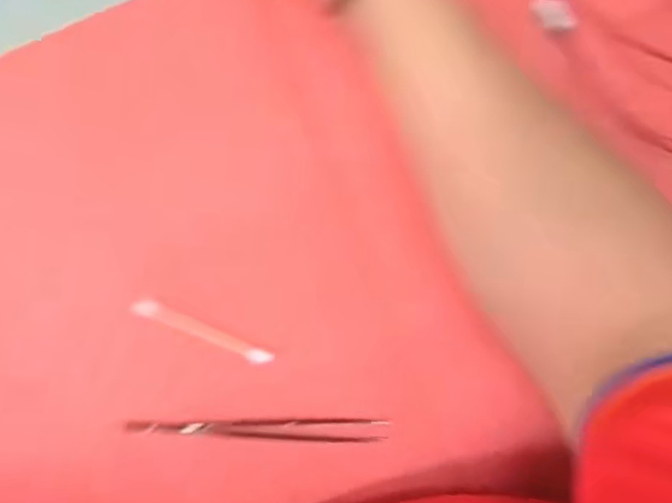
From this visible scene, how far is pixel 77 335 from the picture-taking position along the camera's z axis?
34.1 cm

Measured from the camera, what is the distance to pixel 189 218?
331 mm

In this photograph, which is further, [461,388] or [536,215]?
[461,388]

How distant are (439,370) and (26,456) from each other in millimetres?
221

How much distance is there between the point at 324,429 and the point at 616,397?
5.77 inches

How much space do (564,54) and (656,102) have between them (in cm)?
4.9

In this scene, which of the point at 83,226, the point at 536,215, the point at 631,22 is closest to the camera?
the point at 536,215

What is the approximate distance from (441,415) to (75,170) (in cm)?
22.3

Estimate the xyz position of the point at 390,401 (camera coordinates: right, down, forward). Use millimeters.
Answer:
(28, 77, 330)

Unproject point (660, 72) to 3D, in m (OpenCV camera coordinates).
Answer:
(0.153, -0.085, 0.307)

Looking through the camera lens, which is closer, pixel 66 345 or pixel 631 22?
pixel 631 22

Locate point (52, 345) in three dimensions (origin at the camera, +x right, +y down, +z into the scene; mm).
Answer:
(-149, 50, 345)

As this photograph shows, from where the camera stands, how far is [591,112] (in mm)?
307

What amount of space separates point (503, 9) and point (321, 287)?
0.159m

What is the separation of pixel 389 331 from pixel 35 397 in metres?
0.190

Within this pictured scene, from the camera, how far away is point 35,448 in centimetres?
34.3

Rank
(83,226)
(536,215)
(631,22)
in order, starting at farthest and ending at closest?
(83,226)
(631,22)
(536,215)

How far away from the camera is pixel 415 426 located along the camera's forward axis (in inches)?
12.90

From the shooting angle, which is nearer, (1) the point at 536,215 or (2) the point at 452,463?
(1) the point at 536,215

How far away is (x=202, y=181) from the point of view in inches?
13.07

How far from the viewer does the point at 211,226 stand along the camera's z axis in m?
0.330

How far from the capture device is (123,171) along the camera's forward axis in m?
0.332

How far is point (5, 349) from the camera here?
34.7cm
